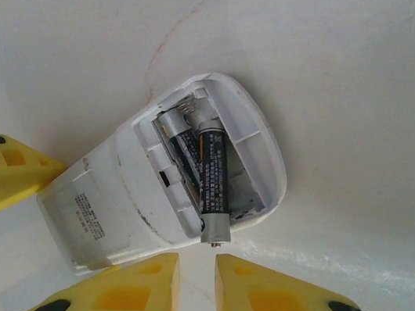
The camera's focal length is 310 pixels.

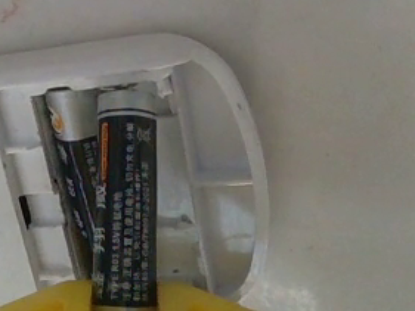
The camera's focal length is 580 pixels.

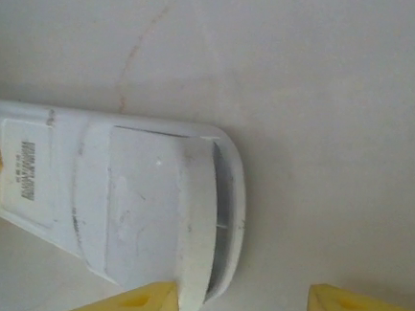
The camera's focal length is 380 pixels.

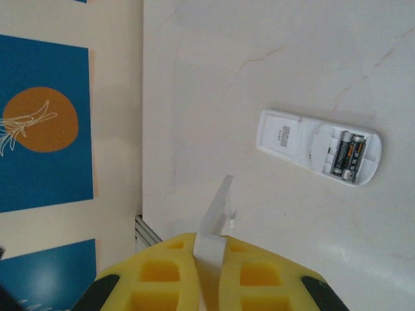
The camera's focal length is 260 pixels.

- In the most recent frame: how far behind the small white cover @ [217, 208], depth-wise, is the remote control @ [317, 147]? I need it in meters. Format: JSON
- {"value_m": 0.172}
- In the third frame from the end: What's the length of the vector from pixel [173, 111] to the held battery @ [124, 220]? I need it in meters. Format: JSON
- {"value_m": 0.023}
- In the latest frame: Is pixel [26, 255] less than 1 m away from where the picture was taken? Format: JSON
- {"value": true}
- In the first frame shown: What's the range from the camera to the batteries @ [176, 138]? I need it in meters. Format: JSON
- {"value_m": 0.112}
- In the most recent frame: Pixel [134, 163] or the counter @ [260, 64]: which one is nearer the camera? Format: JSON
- {"value": "counter @ [260, 64]"}
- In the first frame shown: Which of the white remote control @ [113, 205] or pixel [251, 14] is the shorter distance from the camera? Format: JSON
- {"value": "pixel [251, 14]"}
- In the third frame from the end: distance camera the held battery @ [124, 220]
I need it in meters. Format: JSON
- {"value_m": 0.089}
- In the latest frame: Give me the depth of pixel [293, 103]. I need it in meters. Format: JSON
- {"value_m": 0.305}
